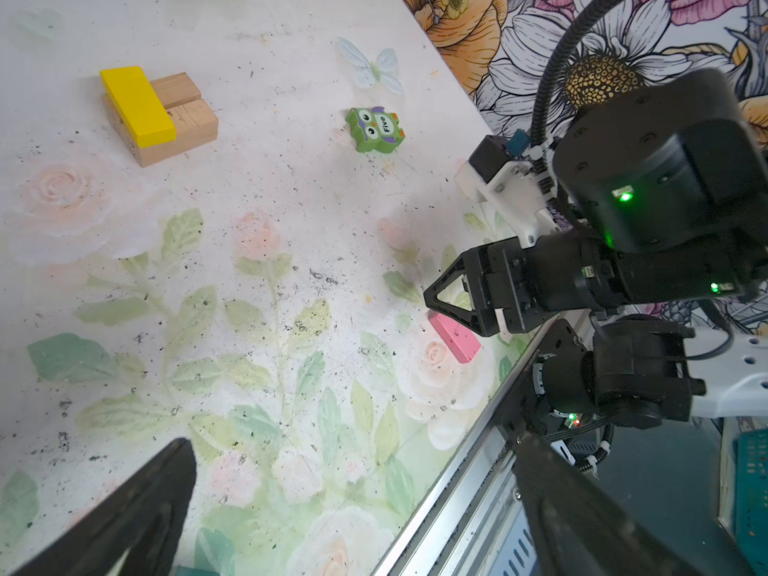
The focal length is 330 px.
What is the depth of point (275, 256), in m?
0.324
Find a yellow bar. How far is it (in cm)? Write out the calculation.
Position in the image: (148, 122)
Edges: (120, 114), (156, 95)
Size in the image = √((156 − 120)² + (114 − 95)²) = 41 px
True size ≈ 3.2 cm
Distance = focal length × true size ÷ size in the image = 330 × 3.2 ÷ 41 = 25.8 cm
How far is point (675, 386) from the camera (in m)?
0.288
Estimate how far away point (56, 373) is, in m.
0.227
